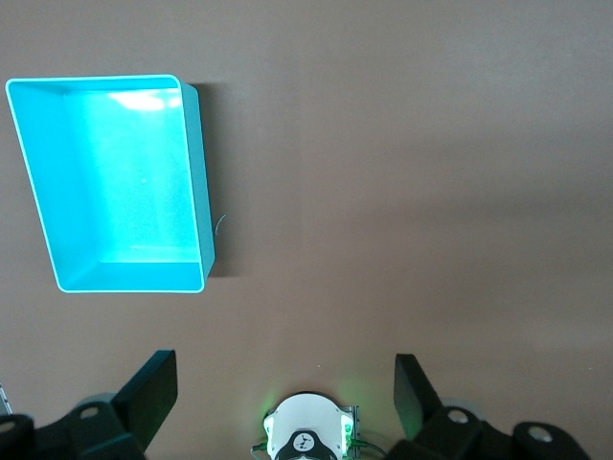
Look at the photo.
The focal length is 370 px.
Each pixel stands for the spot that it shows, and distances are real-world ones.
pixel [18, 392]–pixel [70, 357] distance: 160 mm
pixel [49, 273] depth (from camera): 702 mm
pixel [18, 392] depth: 797 mm
